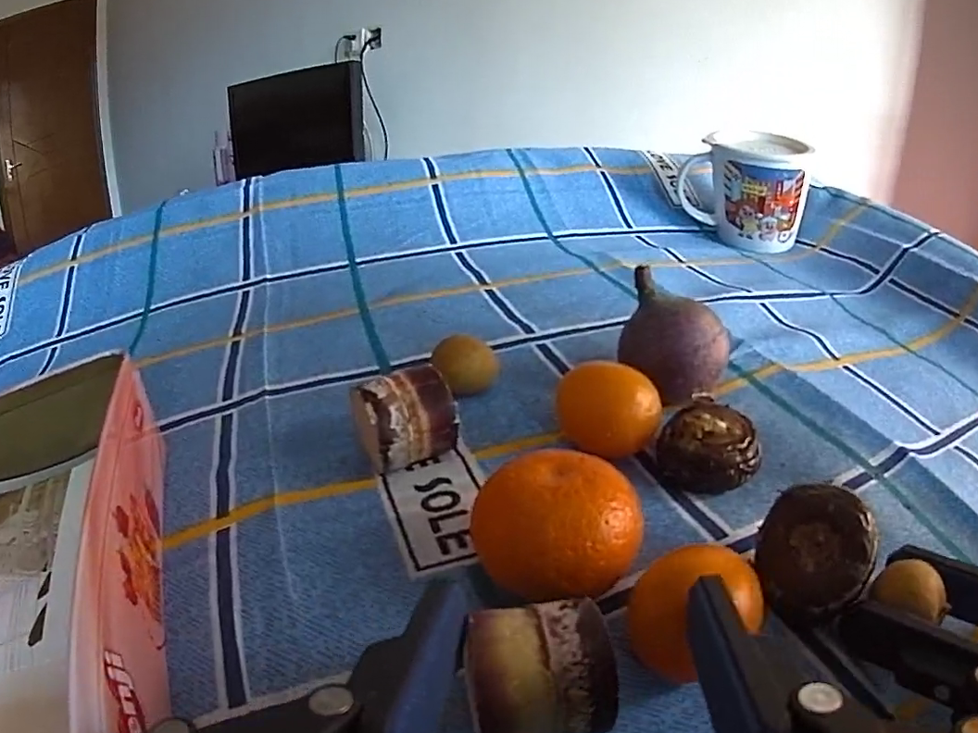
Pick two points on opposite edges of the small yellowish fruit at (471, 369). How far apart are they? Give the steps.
True size ≈ 2.8 cm
Edges: (448, 336), (485, 390)
Size in the image = √((485 - 448)² + (390 - 336)²) = 65 px
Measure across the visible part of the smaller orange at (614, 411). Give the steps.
True size ≈ 3.9 cm
Edges: (555, 392), (658, 426)
Size in the image = √((658 - 555)² + (426 - 392)²) = 108 px
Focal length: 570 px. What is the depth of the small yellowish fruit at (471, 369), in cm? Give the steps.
Depth = focal length · true size / size in the image = 570 · 2.8 / 65 = 24.6 cm
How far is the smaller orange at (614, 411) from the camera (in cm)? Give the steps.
Depth = focal length · true size / size in the image = 570 · 3.9 / 108 = 20.6 cm
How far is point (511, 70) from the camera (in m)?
1.20
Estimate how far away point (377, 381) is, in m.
0.19
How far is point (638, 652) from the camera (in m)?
0.13
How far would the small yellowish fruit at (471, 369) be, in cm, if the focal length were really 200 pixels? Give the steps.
Depth = focal length · true size / size in the image = 200 · 2.8 / 65 = 8.6 cm
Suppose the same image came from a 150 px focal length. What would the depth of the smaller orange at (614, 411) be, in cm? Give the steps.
Depth = focal length · true size / size in the image = 150 · 3.9 / 108 = 5.4 cm
